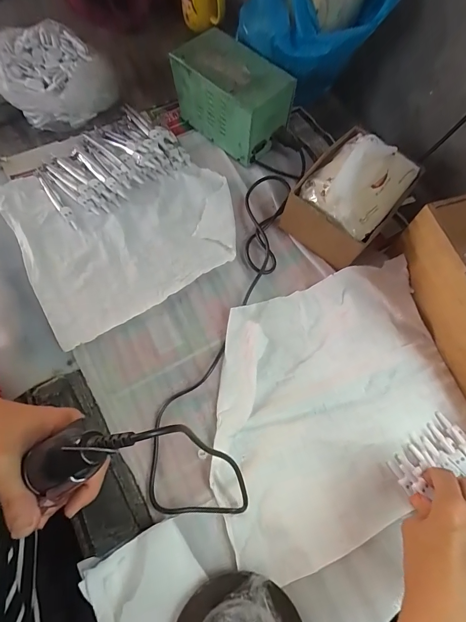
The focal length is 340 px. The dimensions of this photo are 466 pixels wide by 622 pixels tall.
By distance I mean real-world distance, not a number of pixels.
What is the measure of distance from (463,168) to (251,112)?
0.294 m

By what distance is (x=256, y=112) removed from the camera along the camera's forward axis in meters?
0.437

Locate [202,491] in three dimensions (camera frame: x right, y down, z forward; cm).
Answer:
(-3.1, 18.6, 34.8)

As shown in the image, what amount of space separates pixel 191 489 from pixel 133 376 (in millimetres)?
137

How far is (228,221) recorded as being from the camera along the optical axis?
1.506 ft

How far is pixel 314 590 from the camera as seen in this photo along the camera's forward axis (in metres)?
0.310

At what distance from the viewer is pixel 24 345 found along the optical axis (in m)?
0.396

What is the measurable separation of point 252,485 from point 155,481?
10.1 centimetres

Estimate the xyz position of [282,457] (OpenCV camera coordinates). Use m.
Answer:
(0.053, 0.157, 0.359)

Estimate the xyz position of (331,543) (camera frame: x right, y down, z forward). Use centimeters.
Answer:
(9.3, 22.1, 32.0)

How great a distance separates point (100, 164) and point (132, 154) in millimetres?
53

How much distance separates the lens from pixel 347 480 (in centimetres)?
35.0

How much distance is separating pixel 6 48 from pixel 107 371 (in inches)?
21.64

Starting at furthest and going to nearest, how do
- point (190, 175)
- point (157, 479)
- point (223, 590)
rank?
point (190, 175) → point (157, 479) → point (223, 590)

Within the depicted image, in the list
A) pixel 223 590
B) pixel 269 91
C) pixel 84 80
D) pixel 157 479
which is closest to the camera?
pixel 223 590

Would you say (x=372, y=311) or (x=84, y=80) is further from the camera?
(x=84, y=80)

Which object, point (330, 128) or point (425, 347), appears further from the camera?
point (330, 128)

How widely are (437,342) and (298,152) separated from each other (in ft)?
1.068

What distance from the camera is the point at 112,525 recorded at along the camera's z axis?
1.053ft

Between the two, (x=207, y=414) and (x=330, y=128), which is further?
(x=330, y=128)

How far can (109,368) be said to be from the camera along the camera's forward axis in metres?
0.390

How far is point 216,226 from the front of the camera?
0.459m

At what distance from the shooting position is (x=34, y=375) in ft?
1.238
